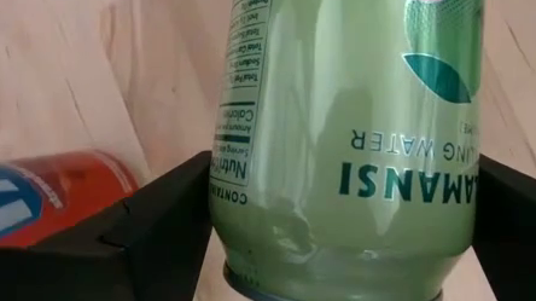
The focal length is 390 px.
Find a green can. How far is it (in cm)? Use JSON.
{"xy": [345, 167], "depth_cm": 7.3}
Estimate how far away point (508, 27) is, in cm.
18.0
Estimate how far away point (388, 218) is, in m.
0.07
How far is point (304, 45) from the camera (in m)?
0.08
